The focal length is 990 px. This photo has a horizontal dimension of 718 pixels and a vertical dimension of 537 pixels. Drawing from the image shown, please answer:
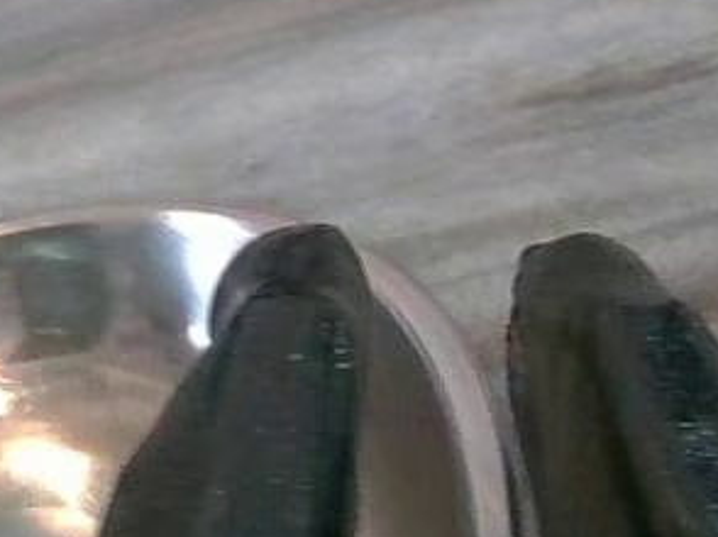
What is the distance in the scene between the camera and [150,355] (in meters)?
0.172

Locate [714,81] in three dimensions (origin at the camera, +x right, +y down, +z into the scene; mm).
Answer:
(74, -39, 207)

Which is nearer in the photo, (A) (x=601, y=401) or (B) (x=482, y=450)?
(A) (x=601, y=401)

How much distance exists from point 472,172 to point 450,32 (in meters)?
0.064

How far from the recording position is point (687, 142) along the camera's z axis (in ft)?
0.629

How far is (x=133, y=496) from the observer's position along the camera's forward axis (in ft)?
0.224

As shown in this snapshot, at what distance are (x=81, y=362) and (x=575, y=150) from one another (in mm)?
102

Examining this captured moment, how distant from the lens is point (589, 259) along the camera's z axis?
3.82 inches

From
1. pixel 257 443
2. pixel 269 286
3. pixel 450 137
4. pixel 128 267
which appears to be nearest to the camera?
pixel 257 443

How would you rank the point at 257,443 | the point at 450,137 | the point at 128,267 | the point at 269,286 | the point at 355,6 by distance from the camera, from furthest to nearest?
1. the point at 355,6
2. the point at 450,137
3. the point at 128,267
4. the point at 269,286
5. the point at 257,443

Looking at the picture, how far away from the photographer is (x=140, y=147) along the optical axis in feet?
0.767

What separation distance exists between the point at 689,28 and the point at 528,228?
8.0cm

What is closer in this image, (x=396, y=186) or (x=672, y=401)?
(x=672, y=401)

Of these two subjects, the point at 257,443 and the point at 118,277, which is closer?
the point at 257,443

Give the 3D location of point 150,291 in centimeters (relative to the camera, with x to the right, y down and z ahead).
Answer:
(-3.6, 0.4, 17.3)

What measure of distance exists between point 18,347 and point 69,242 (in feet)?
0.068

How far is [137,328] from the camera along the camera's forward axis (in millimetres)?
174

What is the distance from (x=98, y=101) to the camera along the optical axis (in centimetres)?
25.9

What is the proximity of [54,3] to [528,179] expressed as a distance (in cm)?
20.2

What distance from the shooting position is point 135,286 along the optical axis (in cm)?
17.4

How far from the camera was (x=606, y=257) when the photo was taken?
98mm

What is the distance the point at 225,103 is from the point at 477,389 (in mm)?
147

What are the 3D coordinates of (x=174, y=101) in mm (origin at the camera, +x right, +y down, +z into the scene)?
(-47, -43, 250)
